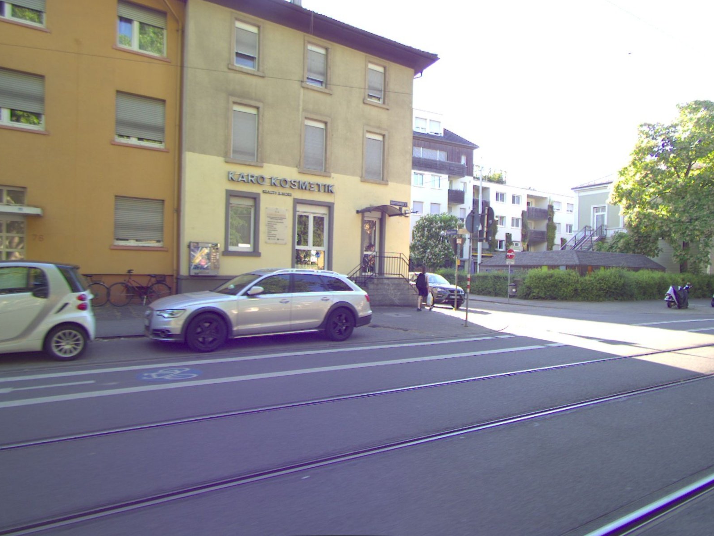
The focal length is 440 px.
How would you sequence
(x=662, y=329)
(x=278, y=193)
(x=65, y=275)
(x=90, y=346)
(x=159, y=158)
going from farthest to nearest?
(x=278, y=193)
(x=159, y=158)
(x=662, y=329)
(x=90, y=346)
(x=65, y=275)

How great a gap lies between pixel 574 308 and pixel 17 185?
20.6m

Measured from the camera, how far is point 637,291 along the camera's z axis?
27.2m

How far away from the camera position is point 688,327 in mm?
13035

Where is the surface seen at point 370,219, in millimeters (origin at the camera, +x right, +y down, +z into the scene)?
(599, -2209, 20794)

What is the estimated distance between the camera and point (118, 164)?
43.7 ft

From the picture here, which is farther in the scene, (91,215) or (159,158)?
(159,158)

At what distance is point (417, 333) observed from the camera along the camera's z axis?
10522mm

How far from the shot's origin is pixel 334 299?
9503 millimetres

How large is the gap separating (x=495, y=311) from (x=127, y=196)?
13679 millimetres

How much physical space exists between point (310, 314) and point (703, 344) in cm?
851

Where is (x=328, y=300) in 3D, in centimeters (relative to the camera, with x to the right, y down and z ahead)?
(-63, 68, 951)

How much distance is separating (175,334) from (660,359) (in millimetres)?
8550

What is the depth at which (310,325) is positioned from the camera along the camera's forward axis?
9.18 meters

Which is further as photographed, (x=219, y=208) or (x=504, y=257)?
(x=504, y=257)

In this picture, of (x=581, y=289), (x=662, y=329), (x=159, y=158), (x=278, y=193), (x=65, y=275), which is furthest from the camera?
(x=581, y=289)

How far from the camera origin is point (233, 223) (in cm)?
1480

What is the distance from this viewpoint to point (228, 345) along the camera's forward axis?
8270 millimetres

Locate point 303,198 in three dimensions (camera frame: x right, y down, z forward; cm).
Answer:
(-198, -241, 1597)

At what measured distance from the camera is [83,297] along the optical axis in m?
7.19

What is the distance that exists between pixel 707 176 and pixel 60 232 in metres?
38.1

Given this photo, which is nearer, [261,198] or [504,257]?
[261,198]

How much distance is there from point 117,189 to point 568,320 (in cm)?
1473
